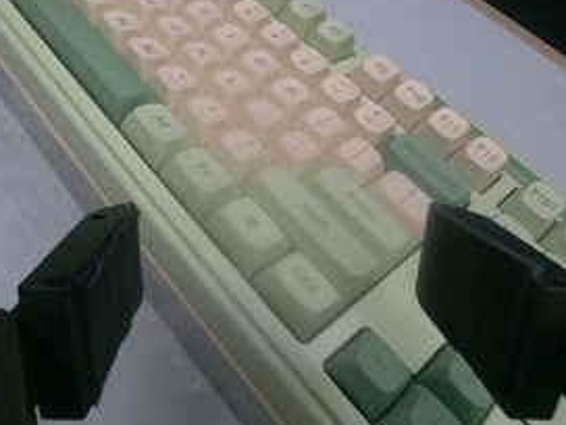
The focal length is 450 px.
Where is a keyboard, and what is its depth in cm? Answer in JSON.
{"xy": [284, 153], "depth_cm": 15.8}
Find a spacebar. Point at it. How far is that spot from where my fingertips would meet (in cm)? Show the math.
Where the fingertips would meet: pixel (280, 247), depth ≈ 11.2 cm
Spacebar: pixel (117, 90), depth ≈ 15.5 cm
Ahead = object depth − fingertip depth = 15.5 − 11.2 = 4.3 cm
Right of the fingertips ≈ -5.2 cm
Down from the fingertips ≈ -5.1 cm
Straight-line distance = √(ahead² + right² + down²) = √(4.3² + (-5.2)² + (-5.1)²) = 8.5 cm
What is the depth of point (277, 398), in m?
0.122
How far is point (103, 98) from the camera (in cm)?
15.8
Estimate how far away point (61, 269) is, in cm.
7.0
